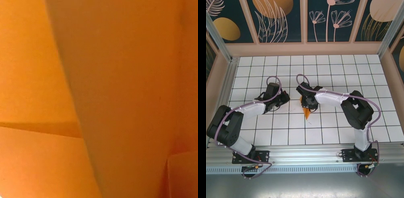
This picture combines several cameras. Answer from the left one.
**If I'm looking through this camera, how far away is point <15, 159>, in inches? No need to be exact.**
4 in

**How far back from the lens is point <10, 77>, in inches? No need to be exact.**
4 in

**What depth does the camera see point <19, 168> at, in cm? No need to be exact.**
11 cm

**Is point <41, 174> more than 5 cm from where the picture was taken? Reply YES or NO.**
YES

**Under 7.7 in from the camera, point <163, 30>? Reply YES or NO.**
YES

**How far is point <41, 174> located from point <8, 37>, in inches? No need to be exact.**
2 in

